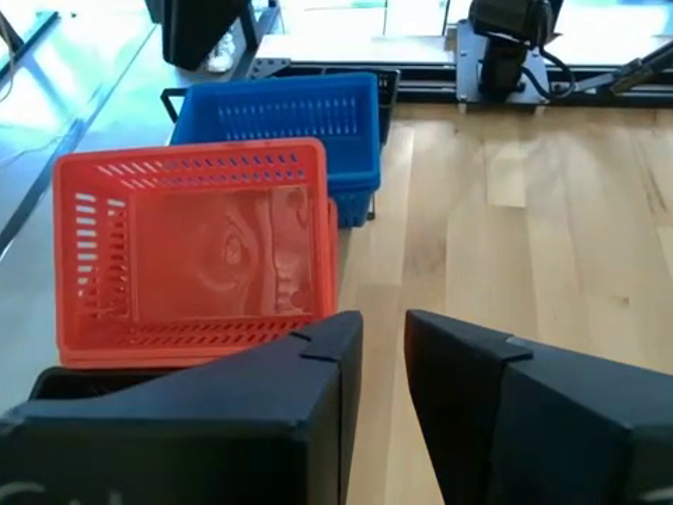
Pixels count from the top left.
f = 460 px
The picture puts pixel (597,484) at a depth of thirty-nine millimetres.
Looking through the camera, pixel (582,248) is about five hundred thirty-five millimetres away.
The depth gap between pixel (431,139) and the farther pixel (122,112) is one hundred forty-one millimetres.
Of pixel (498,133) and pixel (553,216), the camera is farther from pixel (498,133).
